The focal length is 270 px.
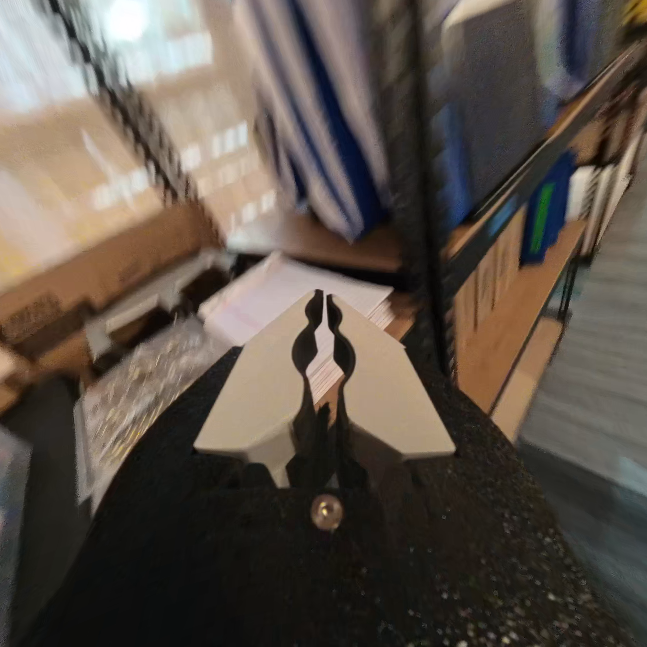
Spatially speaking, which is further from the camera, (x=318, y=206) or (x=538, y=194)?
(x=538, y=194)

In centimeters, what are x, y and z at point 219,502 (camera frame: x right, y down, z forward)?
(-1.9, 3.3, 5.1)

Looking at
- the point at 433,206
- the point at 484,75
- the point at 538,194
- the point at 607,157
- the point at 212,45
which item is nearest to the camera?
the point at 433,206

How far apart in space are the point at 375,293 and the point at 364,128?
0.16m

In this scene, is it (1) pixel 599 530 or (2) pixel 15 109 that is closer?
(2) pixel 15 109

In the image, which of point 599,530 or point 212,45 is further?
point 599,530

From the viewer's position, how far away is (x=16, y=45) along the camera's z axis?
441 millimetres

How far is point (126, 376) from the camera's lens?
320 mm

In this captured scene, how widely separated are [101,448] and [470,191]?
486 millimetres

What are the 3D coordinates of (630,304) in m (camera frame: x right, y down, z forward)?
(1.692, -0.107, 1.496)

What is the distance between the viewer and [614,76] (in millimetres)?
690

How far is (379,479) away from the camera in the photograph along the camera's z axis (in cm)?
6.8

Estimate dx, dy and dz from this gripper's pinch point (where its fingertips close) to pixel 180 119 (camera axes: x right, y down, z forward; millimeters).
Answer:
(-319, -439, 452)

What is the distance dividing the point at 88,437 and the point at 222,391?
0.984 ft

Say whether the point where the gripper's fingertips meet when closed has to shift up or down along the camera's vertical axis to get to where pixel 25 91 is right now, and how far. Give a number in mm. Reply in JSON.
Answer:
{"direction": "up", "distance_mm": 379}

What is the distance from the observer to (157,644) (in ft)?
0.12

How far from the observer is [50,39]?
460 millimetres

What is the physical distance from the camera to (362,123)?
25.6 centimetres

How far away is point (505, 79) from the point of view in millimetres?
336

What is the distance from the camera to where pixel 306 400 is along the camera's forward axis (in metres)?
0.08

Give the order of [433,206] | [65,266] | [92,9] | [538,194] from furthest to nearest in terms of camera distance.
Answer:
[538,194]
[92,9]
[65,266]
[433,206]

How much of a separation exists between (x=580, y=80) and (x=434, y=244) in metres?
0.65

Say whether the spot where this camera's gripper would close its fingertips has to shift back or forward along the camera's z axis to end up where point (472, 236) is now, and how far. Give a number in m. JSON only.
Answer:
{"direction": "forward", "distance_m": 0.197}

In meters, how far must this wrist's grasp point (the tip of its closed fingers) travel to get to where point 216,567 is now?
0.12

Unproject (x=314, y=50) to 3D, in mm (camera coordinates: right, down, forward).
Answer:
(-9, -284, 283)

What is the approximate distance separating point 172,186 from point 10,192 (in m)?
0.27

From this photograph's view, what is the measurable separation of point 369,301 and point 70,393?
454mm
